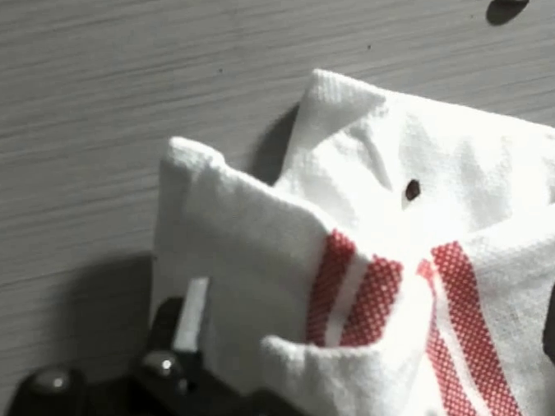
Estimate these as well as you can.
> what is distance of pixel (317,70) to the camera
Its depth is about 21 centimetres.
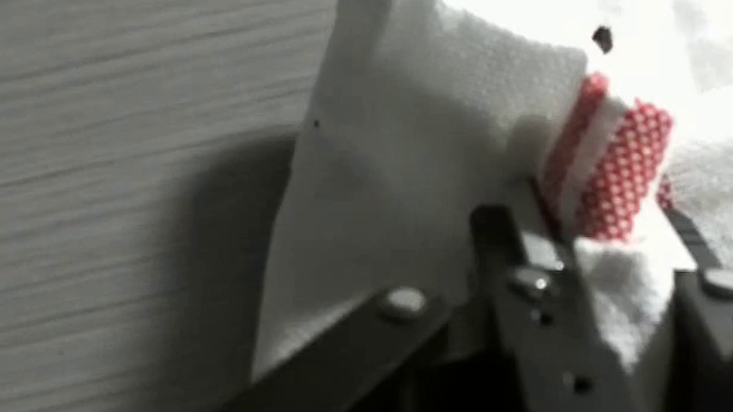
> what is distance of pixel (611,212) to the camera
Its depth is about 14 centimetres.
